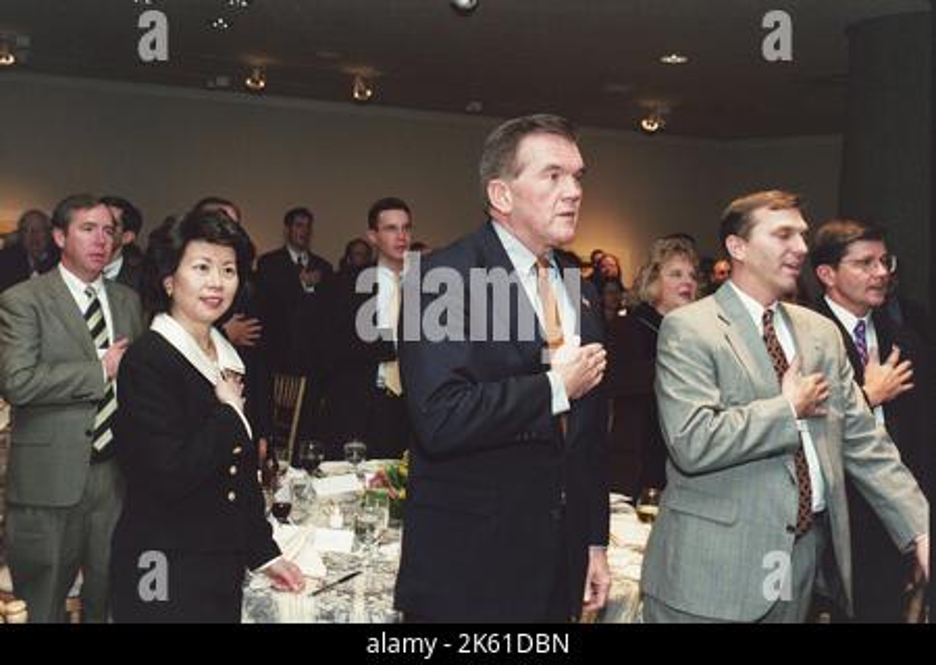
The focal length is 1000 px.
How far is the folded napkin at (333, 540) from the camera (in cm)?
258.2
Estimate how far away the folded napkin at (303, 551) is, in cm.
250.5
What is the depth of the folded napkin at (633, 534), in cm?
284.6
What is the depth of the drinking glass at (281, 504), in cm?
275.0
